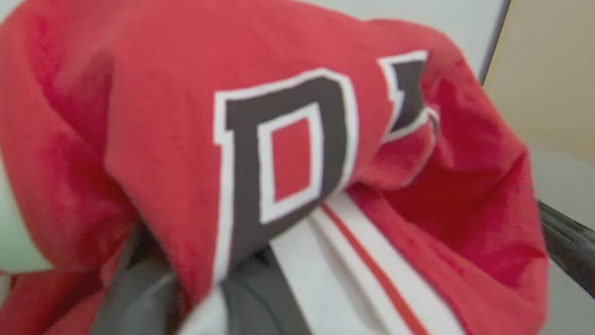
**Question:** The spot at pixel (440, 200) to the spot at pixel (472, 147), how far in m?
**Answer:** 0.017 m

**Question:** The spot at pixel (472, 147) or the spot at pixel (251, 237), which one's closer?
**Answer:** the spot at pixel (251, 237)

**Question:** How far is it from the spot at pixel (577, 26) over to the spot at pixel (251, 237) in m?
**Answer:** 1.275 m

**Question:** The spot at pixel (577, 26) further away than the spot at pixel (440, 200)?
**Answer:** yes

